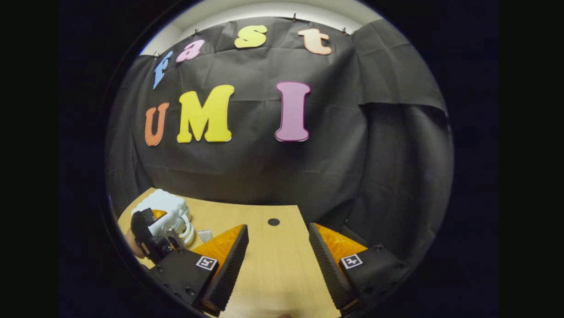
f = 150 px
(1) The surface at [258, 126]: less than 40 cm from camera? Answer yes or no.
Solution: no
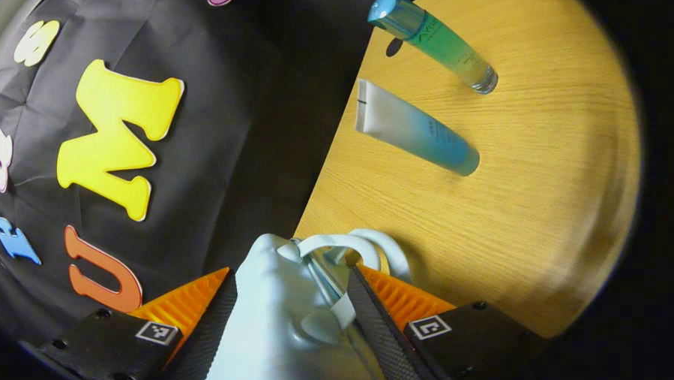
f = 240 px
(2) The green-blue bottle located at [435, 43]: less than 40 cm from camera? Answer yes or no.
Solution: yes
